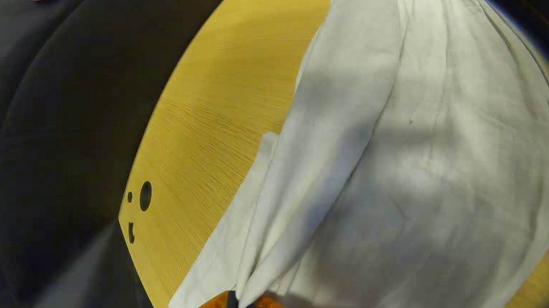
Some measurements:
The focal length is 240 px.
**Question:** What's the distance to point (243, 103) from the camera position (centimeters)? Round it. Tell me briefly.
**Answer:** Point (243, 103) appears at a camera distance of 25 centimeters.

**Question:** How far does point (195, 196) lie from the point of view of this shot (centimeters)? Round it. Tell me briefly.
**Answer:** The distance between the lens and point (195, 196) is 26 centimeters.

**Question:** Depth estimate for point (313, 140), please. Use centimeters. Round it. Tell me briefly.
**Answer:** Relative to the camera, point (313, 140) sits at a depth of 15 centimeters.

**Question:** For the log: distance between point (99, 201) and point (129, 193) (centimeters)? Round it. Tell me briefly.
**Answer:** A string stretched from point (99, 201) to point (129, 193) would measure 8 centimeters.

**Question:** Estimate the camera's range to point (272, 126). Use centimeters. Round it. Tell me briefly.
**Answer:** In camera coordinates, point (272, 126) has a depth of 21 centimeters.

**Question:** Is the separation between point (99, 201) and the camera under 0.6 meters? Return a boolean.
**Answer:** true

